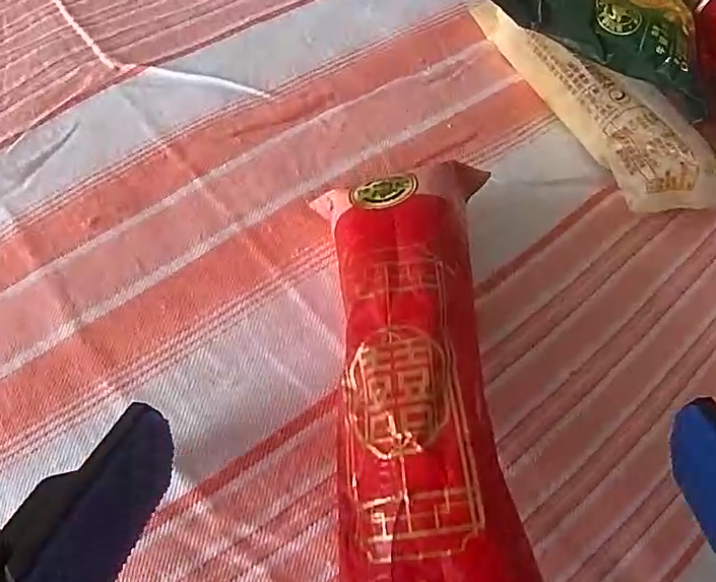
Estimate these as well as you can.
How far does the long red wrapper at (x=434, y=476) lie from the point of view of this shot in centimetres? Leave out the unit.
9
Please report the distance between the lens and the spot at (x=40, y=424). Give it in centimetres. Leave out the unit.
12
